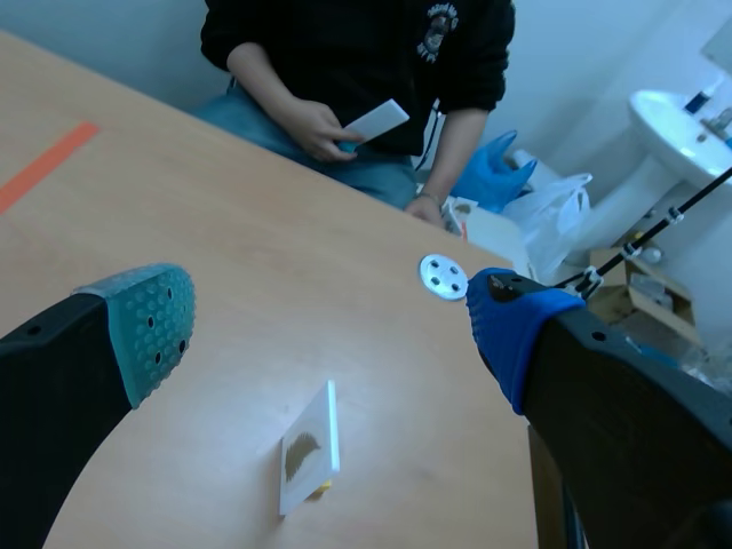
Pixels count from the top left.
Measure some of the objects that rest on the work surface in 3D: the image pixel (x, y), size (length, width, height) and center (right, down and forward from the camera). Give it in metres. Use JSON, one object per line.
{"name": "white card", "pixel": [310, 455], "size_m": [0.065, 0.016, 0.105], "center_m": [-0.047, 0.136, 0.338]}

